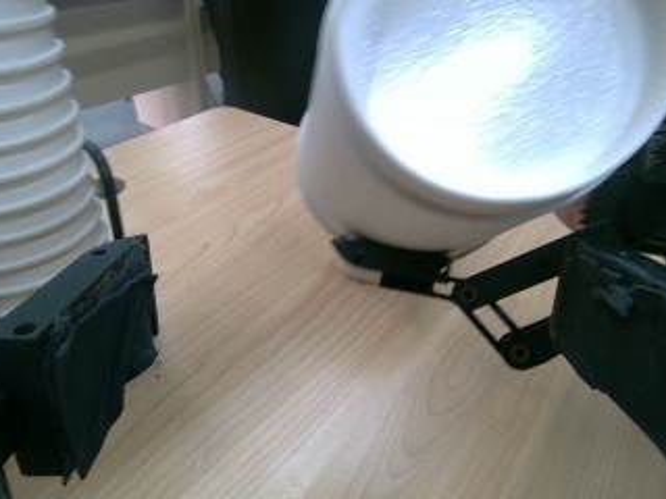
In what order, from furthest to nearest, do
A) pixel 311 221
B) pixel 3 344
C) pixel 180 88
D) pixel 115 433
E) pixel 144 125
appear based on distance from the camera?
1. pixel 144 125
2. pixel 180 88
3. pixel 311 221
4. pixel 115 433
5. pixel 3 344

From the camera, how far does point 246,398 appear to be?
0.860 feet

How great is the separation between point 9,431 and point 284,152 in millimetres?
489

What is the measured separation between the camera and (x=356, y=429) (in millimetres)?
249

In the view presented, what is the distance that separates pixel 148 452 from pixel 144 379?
0.160 ft

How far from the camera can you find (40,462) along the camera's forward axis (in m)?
0.07

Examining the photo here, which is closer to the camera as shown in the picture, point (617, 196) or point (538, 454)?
point (617, 196)

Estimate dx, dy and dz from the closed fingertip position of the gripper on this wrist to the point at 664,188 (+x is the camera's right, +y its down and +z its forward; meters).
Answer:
(0.082, -0.023, 0.006)

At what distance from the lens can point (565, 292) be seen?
0.10 meters

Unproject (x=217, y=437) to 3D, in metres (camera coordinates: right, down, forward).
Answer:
(-0.063, 0.102, 0.241)

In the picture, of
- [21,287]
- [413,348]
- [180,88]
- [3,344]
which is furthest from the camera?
[180,88]

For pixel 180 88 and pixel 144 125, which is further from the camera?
pixel 144 125

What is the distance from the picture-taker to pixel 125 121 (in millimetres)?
2332

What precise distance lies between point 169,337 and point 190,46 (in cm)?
182.7

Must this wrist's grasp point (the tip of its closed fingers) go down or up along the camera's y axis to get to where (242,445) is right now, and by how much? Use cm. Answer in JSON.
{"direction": "down", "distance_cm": 9.7}

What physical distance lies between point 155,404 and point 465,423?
0.18 metres

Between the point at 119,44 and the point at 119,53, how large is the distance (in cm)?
2.8

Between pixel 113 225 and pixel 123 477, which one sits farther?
pixel 113 225

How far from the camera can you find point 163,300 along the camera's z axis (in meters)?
0.32

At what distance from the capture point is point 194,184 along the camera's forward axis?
0.47 metres

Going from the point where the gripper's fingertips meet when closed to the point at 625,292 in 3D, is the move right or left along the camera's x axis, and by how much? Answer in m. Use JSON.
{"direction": "right", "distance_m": 0.048}

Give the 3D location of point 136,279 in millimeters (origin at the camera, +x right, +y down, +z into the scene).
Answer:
(-38, 6, 85)

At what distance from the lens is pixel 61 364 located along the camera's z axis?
0.207 feet

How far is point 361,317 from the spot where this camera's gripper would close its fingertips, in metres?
0.21

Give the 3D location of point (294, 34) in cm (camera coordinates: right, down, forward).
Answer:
(-11.9, -66.1, 137.9)

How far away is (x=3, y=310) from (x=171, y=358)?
10.1cm

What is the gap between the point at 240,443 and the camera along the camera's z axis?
0.783 feet
